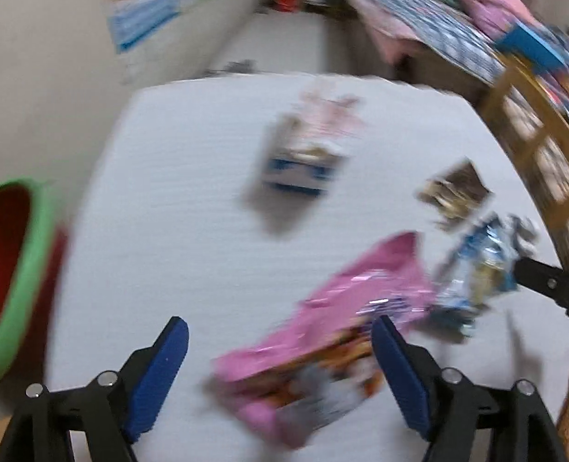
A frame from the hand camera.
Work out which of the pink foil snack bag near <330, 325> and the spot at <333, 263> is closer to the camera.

the pink foil snack bag near <330, 325>

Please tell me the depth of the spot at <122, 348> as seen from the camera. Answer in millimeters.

163 mm

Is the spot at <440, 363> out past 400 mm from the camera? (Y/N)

N

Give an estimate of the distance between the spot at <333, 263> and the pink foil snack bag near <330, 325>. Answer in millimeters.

70 mm

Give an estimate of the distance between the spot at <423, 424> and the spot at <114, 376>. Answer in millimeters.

89 mm

